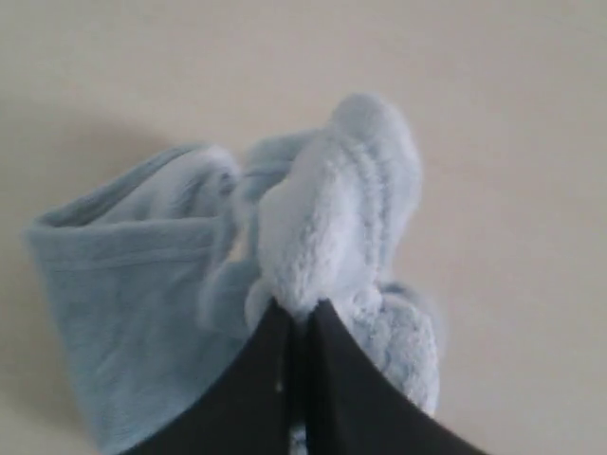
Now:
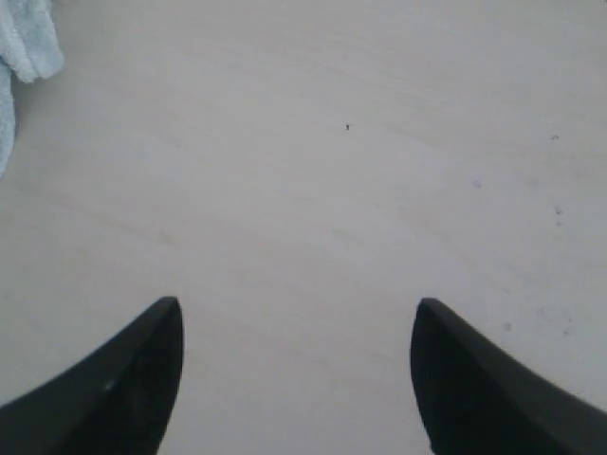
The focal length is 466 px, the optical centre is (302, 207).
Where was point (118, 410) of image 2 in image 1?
on the gripper
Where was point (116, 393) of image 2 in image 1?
on the gripper
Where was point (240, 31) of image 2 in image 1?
[104, 145]
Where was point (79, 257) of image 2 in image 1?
out of view
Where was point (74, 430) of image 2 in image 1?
on the gripper
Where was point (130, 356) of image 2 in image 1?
on the gripper
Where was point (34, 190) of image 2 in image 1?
out of view
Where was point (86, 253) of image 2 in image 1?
out of view
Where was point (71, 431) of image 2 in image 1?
on the gripper
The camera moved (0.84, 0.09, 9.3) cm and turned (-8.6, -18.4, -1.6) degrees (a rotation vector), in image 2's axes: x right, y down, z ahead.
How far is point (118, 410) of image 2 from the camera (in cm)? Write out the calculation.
In image 1: it moves with the camera, so can't triangulate
Estimated depth ≈ 7.8 cm
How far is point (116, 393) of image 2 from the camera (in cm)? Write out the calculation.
In image 1: it moves with the camera, so can't triangulate
Estimated depth ≈ 7.7 cm
